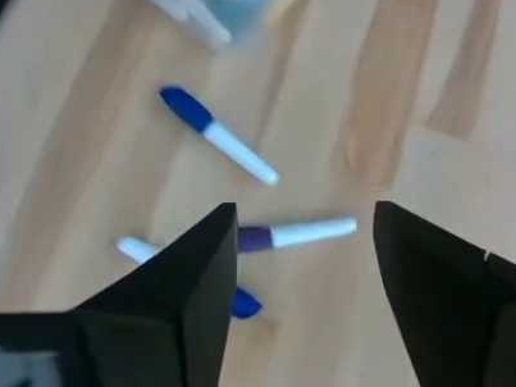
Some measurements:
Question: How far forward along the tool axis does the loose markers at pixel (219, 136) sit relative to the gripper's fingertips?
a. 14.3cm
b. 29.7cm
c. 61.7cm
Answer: a

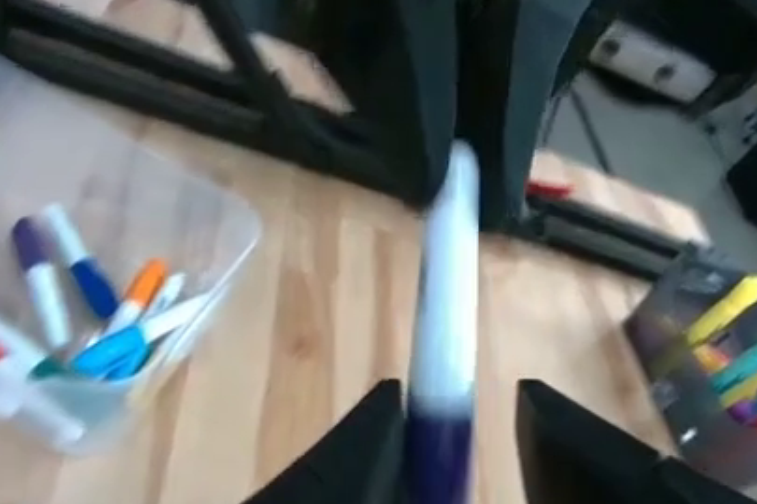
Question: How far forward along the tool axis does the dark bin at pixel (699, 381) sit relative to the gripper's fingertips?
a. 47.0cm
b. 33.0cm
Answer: b

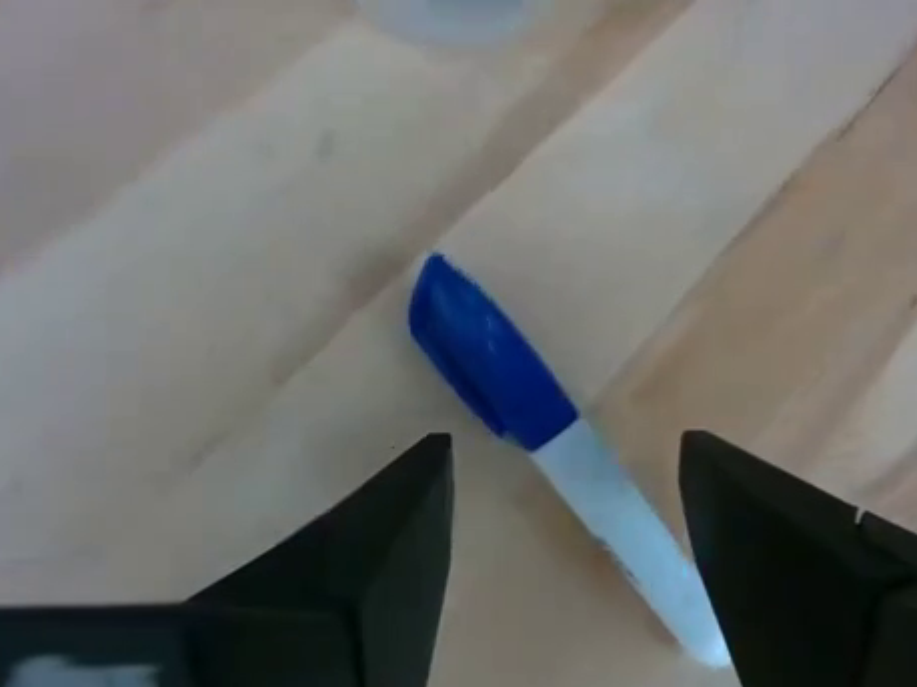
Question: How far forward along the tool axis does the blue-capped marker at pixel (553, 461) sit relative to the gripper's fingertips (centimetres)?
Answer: 0.8cm

